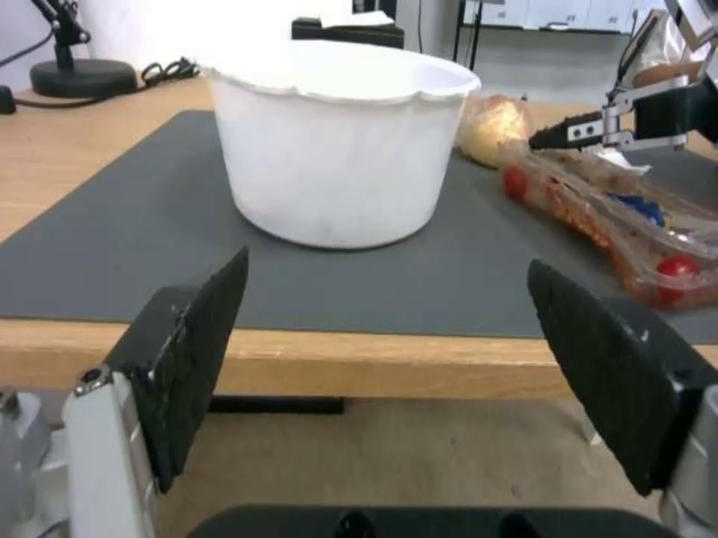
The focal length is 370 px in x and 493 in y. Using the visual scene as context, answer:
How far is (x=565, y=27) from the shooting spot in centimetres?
260.2

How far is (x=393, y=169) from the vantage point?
0.257 m

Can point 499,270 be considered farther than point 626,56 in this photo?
No

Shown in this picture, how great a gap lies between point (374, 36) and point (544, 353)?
524 mm

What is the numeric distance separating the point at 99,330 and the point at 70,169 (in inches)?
8.96

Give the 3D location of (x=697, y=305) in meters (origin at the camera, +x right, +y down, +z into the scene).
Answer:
(0.238, 0.021, 0.253)

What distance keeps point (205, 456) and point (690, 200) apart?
3.659 feet

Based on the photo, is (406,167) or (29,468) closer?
(29,468)

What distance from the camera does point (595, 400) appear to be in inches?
3.66

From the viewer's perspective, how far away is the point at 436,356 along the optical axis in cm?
21.4

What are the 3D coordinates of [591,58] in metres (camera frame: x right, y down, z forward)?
(1.811, -1.211, 2.811)

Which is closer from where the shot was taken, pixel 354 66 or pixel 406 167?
pixel 406 167

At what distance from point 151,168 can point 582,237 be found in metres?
0.413

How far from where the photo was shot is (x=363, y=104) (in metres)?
0.220

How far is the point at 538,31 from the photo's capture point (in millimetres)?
2712

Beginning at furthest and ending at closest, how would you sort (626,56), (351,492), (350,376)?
1. (626,56)
2. (351,492)
3. (350,376)

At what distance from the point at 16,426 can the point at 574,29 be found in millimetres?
3308

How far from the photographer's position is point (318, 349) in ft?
0.694

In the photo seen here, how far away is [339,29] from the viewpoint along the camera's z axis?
24.10 inches

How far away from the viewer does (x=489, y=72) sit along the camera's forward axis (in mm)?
2835

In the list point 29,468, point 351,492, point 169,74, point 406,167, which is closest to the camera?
point 29,468

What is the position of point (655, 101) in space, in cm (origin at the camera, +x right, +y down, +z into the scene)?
(23.8, -9.9, 29.0)

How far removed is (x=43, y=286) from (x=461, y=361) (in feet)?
0.852
